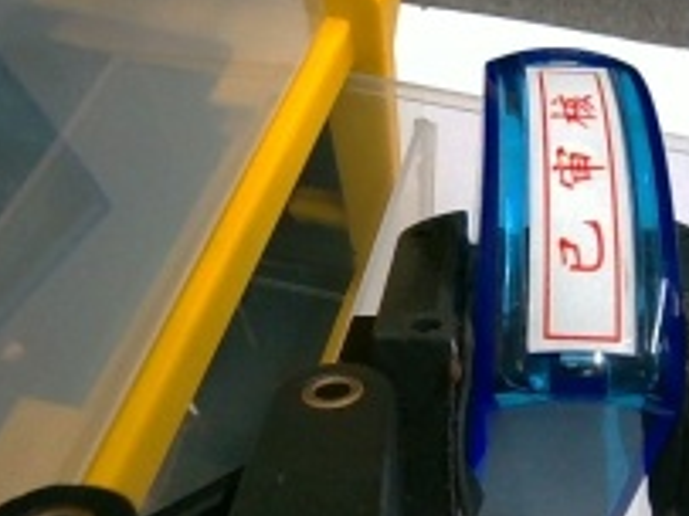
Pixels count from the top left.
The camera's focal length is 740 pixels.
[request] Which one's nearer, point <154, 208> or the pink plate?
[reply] pink plate not visible
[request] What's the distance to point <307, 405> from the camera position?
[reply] 7.1 cm
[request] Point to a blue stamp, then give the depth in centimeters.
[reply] <568, 303>, 7.2 cm
